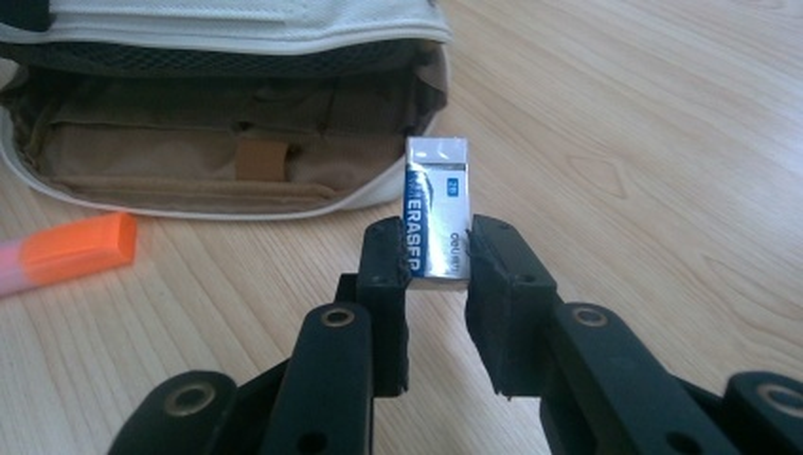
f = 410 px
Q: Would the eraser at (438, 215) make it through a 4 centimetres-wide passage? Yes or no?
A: Yes
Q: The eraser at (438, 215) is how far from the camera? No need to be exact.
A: 10 centimetres
